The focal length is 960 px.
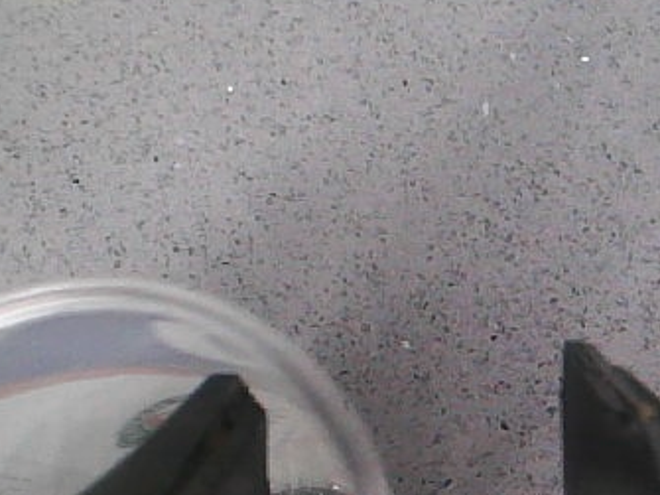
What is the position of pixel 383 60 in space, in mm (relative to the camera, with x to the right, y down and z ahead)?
(20, -72, 366)

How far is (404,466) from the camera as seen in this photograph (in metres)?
0.32

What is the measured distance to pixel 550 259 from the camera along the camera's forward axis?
0.33 metres

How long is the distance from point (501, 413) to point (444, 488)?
30 millimetres

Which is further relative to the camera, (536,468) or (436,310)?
(436,310)

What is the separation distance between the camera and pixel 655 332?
12.52 inches

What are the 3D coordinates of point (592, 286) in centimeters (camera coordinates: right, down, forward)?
(9.0, 1.4, 32.6)

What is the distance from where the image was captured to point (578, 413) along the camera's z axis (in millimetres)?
118

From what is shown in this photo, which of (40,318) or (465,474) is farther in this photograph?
(465,474)

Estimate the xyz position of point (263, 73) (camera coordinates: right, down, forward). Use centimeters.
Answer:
(-2.6, -6.7, 37.2)

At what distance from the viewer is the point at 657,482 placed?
9.1 cm

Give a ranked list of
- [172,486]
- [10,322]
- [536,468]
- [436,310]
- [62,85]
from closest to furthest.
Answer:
[172,486]
[10,322]
[536,468]
[436,310]
[62,85]

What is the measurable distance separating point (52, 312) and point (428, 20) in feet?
0.62

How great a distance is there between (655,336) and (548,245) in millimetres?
47

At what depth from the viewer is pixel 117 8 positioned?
1.279 ft

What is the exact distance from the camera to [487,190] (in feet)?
1.13

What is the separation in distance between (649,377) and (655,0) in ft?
0.48

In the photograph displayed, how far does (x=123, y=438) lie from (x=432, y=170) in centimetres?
14.6

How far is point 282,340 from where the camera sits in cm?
33.4

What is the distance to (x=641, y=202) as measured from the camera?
0.33 metres

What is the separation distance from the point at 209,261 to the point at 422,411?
0.305ft

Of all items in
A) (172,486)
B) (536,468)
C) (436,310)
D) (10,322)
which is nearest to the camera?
(172,486)

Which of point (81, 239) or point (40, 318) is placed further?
point (81, 239)
